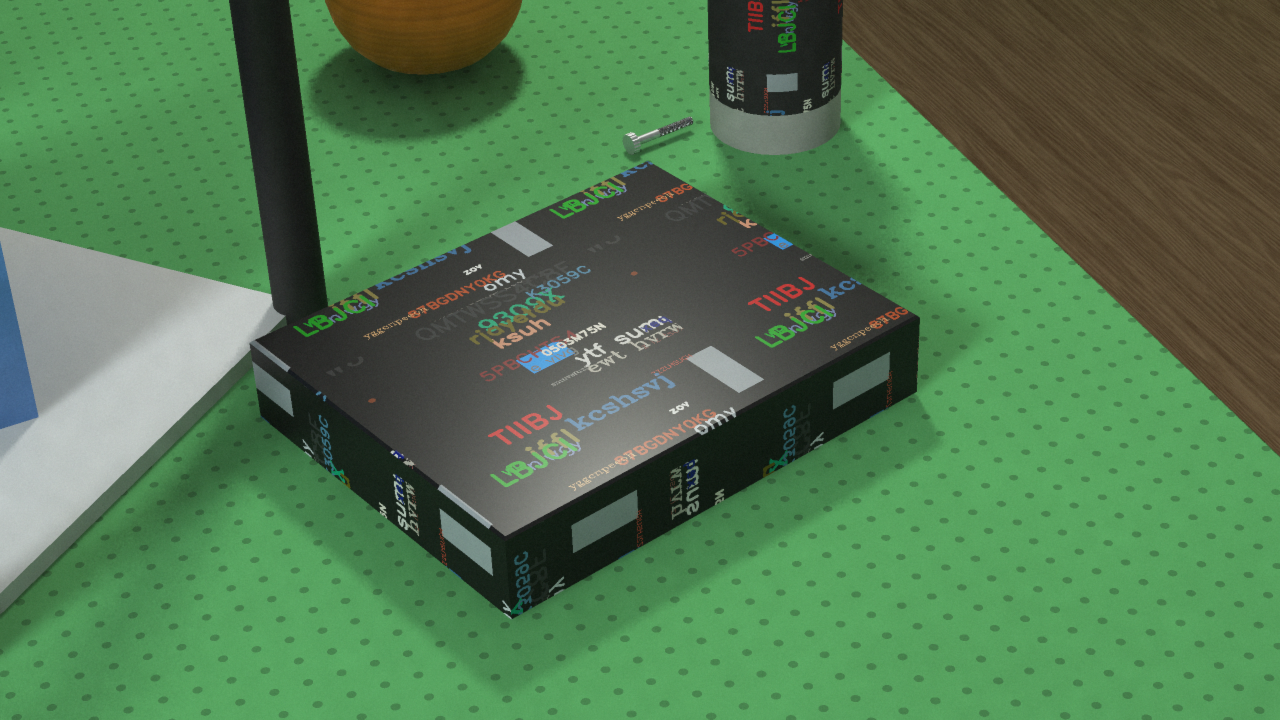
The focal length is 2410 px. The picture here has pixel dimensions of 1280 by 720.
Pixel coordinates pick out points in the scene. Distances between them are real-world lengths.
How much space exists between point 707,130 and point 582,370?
7.28 inches

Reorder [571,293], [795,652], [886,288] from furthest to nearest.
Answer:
[886,288], [571,293], [795,652]

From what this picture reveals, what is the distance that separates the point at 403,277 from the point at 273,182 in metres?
0.047

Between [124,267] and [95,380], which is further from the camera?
[124,267]

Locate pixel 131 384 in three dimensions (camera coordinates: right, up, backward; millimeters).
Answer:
(-148, -7, -701)

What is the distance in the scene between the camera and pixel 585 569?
2.067 feet

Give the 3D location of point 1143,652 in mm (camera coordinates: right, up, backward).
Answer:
(126, -73, -602)

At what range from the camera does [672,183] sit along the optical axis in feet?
2.435

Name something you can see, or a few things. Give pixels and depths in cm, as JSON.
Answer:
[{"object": "box", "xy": [583, 380], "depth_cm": 65.8}]

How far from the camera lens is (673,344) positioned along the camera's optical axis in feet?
2.202

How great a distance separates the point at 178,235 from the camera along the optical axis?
0.779 meters

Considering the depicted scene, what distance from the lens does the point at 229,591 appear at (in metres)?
0.633

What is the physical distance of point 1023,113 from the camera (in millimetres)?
2066

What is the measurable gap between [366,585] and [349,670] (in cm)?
3.3

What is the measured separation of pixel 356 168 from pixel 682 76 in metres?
0.125

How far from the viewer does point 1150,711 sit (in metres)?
0.585

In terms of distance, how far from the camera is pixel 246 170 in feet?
2.663
